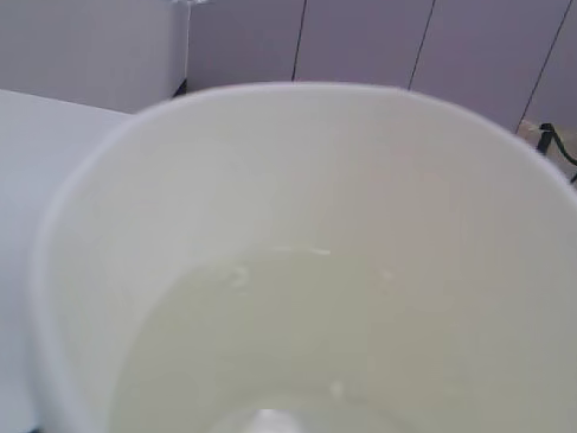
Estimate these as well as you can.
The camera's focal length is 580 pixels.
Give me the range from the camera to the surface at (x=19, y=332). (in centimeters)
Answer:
Somewhere near 27.0 centimeters.
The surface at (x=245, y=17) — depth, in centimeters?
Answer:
It's roughly 165.3 centimeters from the lens.
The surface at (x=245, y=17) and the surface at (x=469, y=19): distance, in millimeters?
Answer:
approx 659 millimeters
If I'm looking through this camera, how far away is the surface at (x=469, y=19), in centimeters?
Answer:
Maybe 172.7 centimeters.
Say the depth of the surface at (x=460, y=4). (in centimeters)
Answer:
Around 170.0 centimeters.
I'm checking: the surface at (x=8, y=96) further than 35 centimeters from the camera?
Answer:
Yep.
